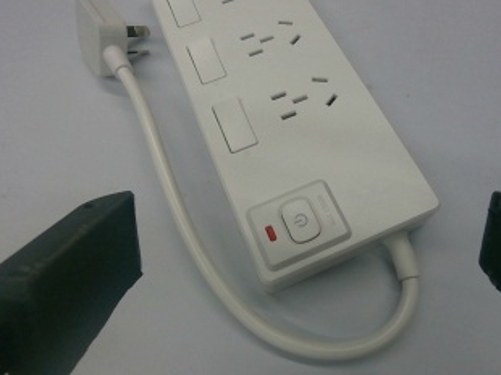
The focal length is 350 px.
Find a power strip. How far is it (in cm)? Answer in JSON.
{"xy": [327, 188], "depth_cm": 15.4}
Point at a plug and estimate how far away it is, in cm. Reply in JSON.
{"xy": [104, 31], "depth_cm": 18.8}
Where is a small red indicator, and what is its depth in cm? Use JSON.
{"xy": [267, 228], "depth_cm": 14.8}
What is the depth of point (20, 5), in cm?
24.8
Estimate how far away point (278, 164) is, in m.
0.161
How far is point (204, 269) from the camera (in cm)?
15.1
